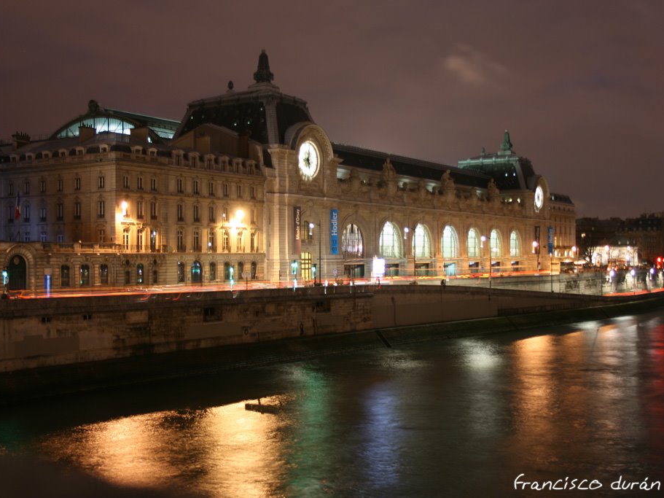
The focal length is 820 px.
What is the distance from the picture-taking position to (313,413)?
35698 mm

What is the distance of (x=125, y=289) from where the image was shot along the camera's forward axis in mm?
55627

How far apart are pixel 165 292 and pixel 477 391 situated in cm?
1755

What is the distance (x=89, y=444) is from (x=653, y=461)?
66.2 feet

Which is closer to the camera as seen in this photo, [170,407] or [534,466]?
[534,466]

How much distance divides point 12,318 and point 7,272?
13910 millimetres

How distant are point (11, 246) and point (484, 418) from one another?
103 ft

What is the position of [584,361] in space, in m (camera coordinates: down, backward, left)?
(7.09, -51.61, -15.92)

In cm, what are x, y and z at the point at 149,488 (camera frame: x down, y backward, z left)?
(750, -2578, 574)

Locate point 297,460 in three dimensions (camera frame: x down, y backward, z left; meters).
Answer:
(7.39, -28.69, 1.20)

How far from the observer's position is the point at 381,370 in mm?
47002

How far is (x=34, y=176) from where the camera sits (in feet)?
217

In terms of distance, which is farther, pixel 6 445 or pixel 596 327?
pixel 596 327

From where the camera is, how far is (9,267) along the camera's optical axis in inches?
1978

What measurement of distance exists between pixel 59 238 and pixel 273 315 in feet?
75.1

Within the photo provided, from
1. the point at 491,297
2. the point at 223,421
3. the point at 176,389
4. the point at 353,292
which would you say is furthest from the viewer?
the point at 491,297

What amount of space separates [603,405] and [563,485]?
13075 millimetres

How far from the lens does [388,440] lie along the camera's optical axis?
1236 inches

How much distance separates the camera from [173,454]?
29.1 meters

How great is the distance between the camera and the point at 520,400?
3872 centimetres

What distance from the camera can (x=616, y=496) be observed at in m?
24.8

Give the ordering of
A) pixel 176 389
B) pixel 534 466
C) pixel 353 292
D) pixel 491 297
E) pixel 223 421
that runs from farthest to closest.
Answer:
pixel 491 297 > pixel 353 292 > pixel 176 389 > pixel 223 421 > pixel 534 466

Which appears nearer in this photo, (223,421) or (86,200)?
(223,421)
